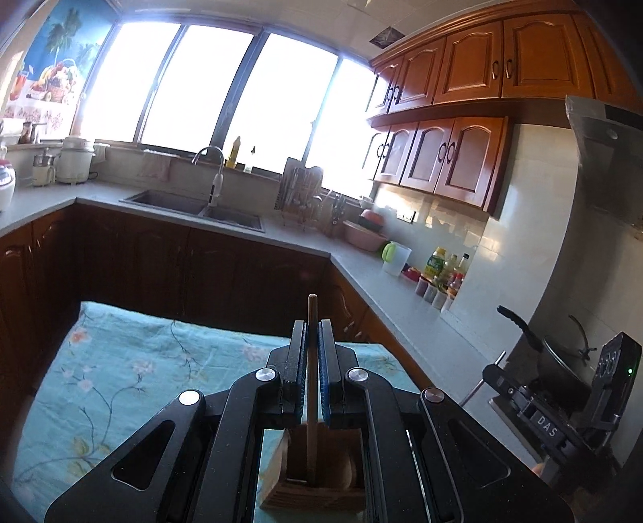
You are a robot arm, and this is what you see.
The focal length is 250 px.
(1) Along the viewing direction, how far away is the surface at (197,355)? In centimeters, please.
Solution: 42.7
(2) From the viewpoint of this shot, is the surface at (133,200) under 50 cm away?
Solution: no
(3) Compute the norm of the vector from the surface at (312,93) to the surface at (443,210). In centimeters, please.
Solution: 130.4
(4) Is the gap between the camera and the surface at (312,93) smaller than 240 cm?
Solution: yes
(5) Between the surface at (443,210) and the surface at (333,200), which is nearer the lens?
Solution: surface at (443,210)
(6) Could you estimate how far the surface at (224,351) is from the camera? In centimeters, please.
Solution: 46.4
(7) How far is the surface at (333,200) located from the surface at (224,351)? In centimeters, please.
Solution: 133.9
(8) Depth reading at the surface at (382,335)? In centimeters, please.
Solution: 77.2
